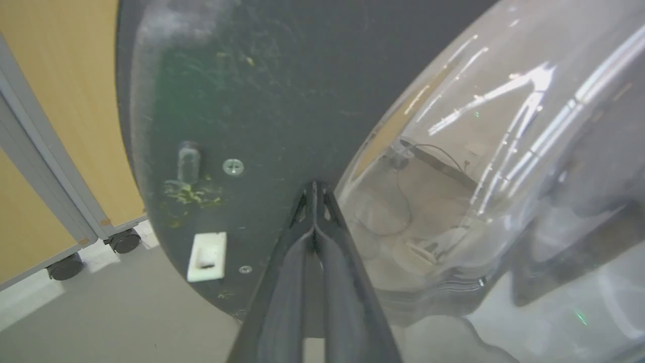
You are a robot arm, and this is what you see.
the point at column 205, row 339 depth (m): 0.504
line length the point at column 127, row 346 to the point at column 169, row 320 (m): 0.084
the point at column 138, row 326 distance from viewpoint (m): 0.507
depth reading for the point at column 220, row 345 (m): 0.497
